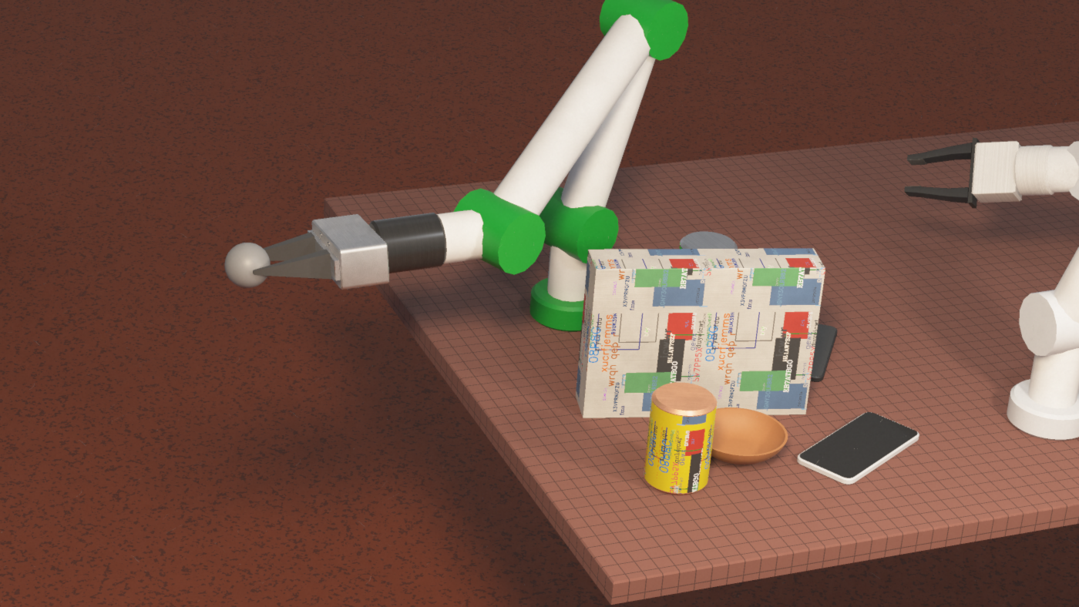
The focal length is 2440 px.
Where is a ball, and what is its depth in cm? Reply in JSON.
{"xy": [246, 264], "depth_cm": 268.0}
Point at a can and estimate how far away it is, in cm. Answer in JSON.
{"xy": [680, 438], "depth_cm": 272.8}
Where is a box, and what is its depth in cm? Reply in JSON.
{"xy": [698, 327], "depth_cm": 287.6}
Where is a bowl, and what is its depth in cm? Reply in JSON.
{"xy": [746, 436], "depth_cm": 288.7}
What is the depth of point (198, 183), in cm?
526.7
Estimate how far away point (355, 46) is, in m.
6.061
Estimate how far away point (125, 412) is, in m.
4.368
